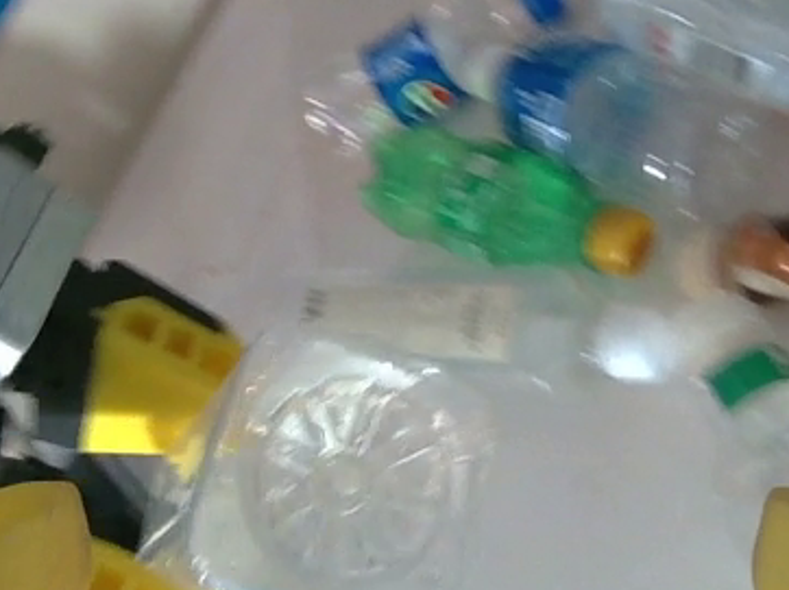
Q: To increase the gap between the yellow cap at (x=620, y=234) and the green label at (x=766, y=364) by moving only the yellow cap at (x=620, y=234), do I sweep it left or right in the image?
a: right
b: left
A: b
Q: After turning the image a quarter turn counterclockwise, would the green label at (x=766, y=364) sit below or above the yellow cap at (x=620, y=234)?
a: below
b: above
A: b
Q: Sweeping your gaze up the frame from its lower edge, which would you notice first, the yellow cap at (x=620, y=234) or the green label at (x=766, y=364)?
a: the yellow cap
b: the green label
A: b
